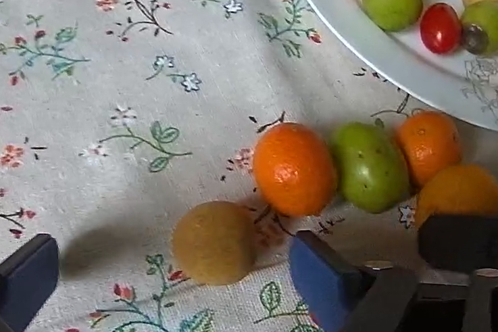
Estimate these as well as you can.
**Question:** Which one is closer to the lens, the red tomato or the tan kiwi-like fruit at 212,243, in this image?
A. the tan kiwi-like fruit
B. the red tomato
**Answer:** A.

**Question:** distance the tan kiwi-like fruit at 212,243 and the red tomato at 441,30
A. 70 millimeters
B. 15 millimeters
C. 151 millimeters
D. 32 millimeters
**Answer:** C.

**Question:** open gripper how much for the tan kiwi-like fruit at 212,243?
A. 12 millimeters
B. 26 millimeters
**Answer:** B.

